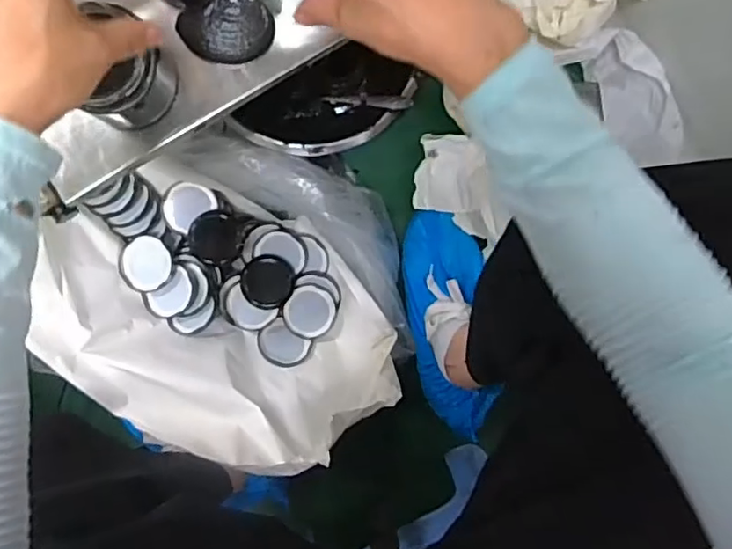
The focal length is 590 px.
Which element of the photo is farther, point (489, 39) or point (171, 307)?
point (171, 307)

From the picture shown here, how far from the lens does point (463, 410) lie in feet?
2.200

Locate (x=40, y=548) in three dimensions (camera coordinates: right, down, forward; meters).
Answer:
(-0.222, 0.187, 0.387)

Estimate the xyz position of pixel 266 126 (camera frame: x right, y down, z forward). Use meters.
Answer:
(-0.123, -0.181, 0.712)

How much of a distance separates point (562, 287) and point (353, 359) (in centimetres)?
41.8

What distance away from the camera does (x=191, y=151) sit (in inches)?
26.30

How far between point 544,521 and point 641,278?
0.234 m

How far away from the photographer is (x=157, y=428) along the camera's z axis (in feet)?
2.038

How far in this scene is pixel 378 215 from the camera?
0.683 m

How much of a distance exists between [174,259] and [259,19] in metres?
0.344

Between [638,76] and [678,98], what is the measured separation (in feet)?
0.170

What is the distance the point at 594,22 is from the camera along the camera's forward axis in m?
0.637

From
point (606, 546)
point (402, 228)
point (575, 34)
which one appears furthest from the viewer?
point (402, 228)

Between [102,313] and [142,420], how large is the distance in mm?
124

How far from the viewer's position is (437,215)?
2.285ft

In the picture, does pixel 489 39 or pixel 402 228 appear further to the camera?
pixel 402 228

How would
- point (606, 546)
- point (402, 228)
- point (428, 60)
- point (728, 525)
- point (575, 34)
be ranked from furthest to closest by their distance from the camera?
1. point (402, 228)
2. point (575, 34)
3. point (606, 546)
4. point (428, 60)
5. point (728, 525)

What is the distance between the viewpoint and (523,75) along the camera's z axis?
0.288 metres

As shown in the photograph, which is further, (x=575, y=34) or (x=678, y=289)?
(x=575, y=34)

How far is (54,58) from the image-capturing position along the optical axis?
25.7cm

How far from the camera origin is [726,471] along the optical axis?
266 mm

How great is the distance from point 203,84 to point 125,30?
9.29 inches

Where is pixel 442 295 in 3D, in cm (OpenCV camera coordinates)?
(8.3, 2.3, 65.9)
